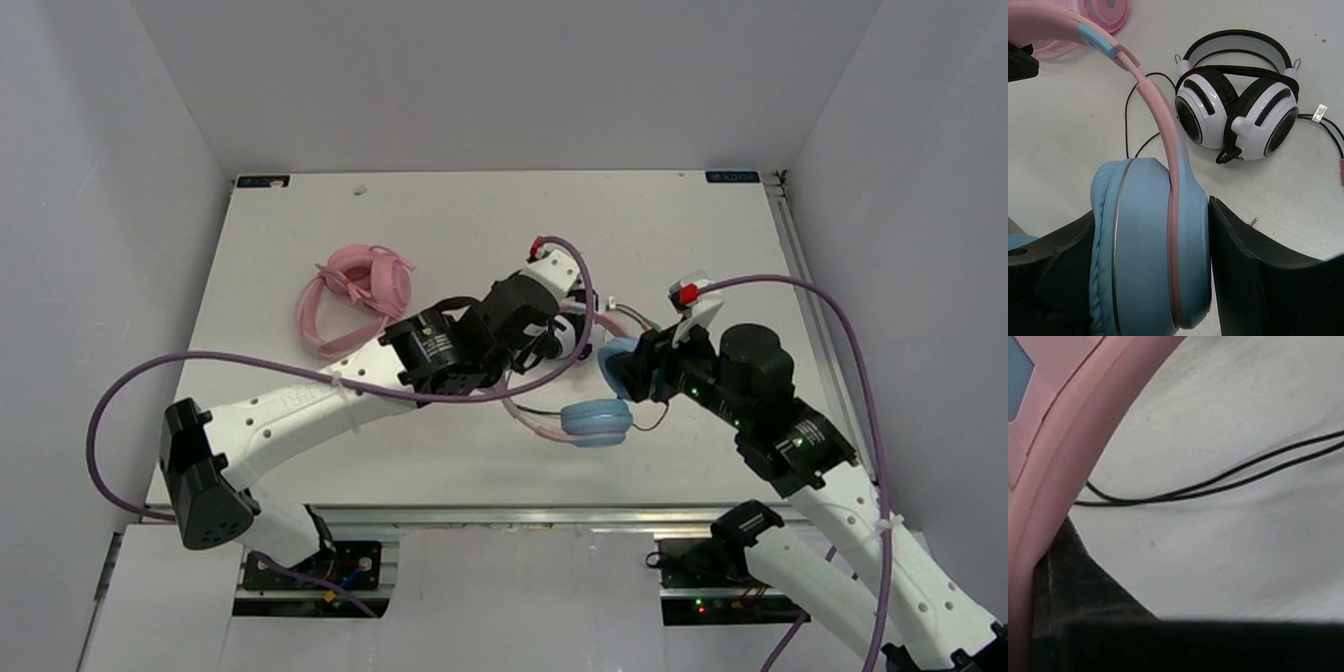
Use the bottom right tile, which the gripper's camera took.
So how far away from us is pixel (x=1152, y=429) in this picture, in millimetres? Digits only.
366
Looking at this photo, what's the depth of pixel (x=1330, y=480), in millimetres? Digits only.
367
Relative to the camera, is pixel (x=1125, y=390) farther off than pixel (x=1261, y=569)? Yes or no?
No.
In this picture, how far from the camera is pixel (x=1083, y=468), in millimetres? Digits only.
105
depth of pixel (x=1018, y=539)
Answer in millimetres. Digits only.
102
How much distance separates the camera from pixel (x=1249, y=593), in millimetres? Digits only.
371
